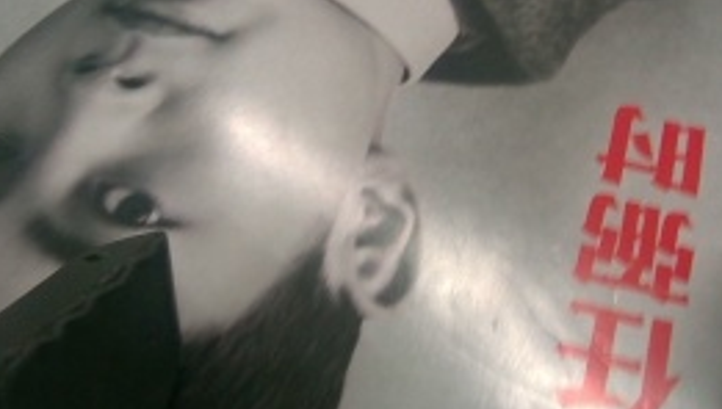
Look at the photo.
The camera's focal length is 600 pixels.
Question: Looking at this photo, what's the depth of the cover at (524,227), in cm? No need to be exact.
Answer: 9 cm.

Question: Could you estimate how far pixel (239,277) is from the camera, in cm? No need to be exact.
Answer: 9 cm.

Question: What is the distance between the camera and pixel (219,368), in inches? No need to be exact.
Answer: 3 in.

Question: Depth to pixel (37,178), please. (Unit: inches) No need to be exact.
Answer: 4 in.

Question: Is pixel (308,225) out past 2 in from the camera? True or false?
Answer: True.

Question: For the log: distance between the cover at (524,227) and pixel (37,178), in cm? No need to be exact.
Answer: 8 cm.

